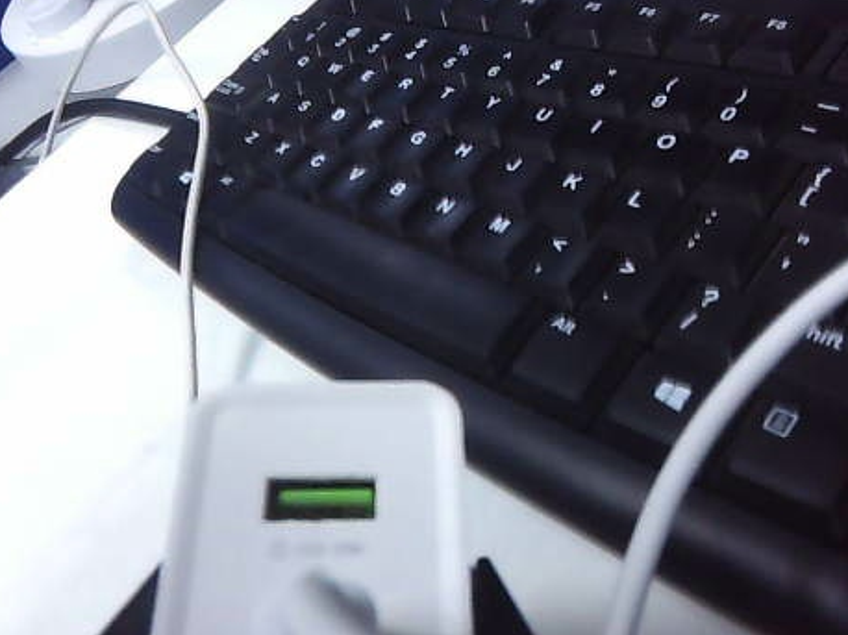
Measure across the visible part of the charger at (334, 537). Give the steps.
Actual size ~ 3.1 cm
Edges: (169, 537), (463, 537)
Apparent size = 463 - 169 = 294 px
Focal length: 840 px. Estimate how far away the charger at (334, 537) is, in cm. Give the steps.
Depth = focal length * actual size / apparent size = 840 * 3.1 / 294 = 8.9 cm
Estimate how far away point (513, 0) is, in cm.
27.6
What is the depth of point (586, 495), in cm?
16.0
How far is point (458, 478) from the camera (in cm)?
9.3
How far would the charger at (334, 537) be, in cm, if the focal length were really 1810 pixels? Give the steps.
Depth = focal length * actual size / apparent size = 1810 * 3.1 / 294 = 19.1 cm
